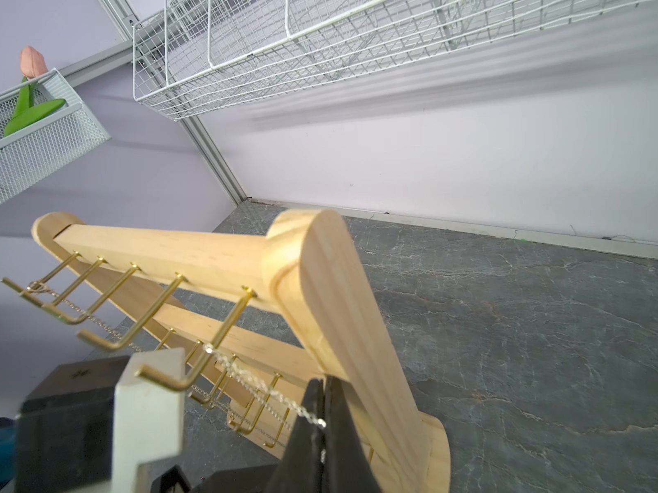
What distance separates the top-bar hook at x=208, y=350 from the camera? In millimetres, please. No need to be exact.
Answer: 83
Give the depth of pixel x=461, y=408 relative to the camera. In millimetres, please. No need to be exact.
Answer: 276
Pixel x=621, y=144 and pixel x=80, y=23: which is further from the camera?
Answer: pixel x=80, y=23
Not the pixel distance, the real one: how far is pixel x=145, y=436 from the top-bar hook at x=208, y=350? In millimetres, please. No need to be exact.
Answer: 30
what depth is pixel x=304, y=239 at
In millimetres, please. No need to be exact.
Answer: 68
